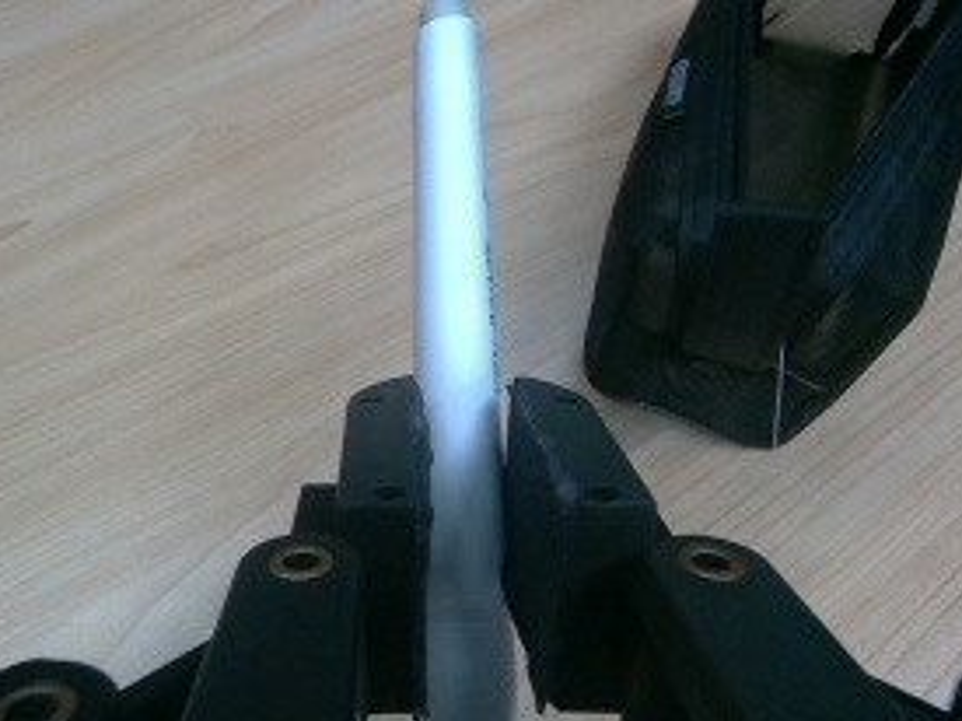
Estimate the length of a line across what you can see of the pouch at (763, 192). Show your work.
Real size ≈ 6.9 cm
Endpoints: (630, 154), (943, 244)
Size in the image = √((943 − 630)² + (244 − 154)²) = 326 px
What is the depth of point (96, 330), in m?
0.23
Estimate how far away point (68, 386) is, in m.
0.22
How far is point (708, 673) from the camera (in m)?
0.06
